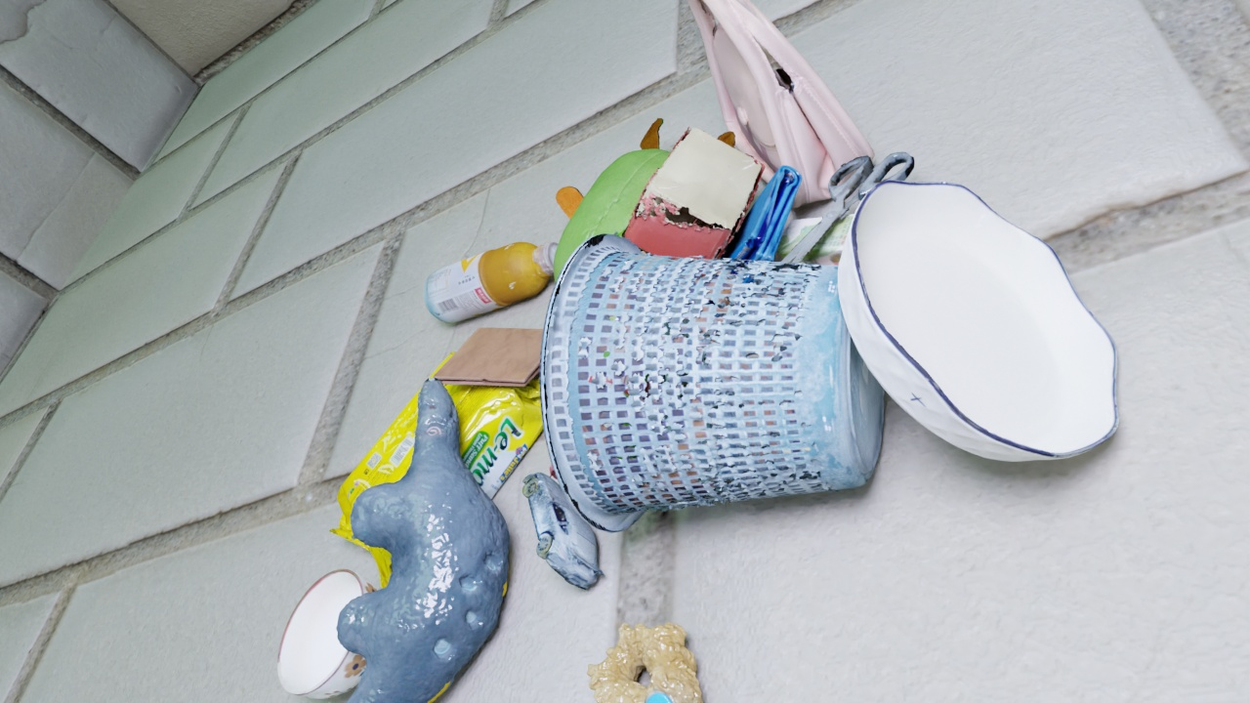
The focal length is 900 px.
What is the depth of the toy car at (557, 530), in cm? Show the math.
Edges: (523, 479), (600, 579)
Real span across the line of sight ~ 10.5 cm
Apparent span = sqrt((600 - 523)**2 + (579 - 479)**2) = 126 px
Depth = focal length * real span / apparent span = 900 * 10.5 / 126 = 75.0 cm
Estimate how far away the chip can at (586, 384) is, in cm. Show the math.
Edges: (609, 234), (589, 504)
Real span across the line of sight ~ 23.9 cm
Apparent span = sqrt((609 - 589)**2 + (504 - 234)**2) = 271 px
Depth = focal length * real span / apparent span = 900 * 23.9 / 271 = 79.4 cm
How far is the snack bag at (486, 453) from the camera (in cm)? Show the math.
Edges: (538, 382), (379, 578)
Real span across the line of sight ~ 25.4 cm
Apparent span = sqrt((538 - 379)**2 + (578 - 382)**2) = 252 px
Depth = focal length * real span / apparent span = 900 * 25.4 / 252 = 90.7 cm
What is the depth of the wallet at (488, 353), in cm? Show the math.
Edges: (439, 369), (538, 372)
Real span across the line of sight ~ 9.9 cm
Apparent span = sqrt((538 - 439)**2 + (372 - 369)**2) = 99 px
Depth = focal length * real span / apparent span = 900 * 9.9 / 99 = 90.0 cm
